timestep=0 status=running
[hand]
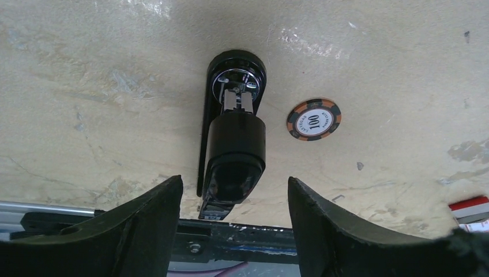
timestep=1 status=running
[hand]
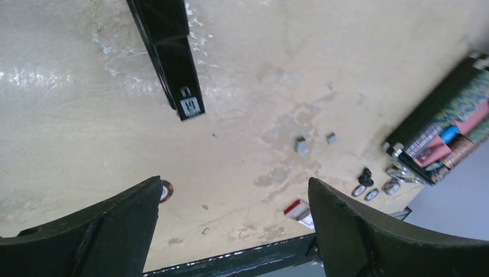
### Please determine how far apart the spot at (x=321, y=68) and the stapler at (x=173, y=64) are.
7.3 inches

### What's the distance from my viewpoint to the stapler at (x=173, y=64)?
6.9 inches

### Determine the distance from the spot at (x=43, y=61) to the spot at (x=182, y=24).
4.3 inches

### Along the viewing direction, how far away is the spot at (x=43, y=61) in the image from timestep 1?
7.1 inches

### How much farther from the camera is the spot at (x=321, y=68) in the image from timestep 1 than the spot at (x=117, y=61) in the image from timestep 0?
5.8 inches

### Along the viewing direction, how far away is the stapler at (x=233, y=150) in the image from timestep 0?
4.2 inches

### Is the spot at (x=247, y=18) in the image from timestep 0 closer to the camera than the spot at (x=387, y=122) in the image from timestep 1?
Yes

